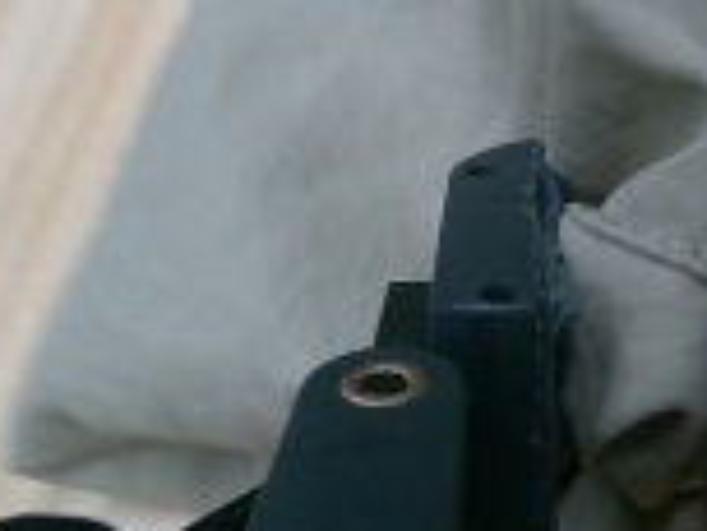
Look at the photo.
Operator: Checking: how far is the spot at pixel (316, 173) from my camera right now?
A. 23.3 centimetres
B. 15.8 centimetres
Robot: B.
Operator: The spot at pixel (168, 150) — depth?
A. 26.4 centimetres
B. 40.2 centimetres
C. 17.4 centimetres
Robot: C.
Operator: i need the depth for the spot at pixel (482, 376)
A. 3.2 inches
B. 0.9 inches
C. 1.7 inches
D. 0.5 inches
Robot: A.
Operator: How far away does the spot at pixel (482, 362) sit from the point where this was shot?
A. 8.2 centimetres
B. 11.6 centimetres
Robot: A.
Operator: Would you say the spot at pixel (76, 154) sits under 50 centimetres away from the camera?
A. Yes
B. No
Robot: A.
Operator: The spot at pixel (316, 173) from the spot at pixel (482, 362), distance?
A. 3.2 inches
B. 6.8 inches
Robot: A.
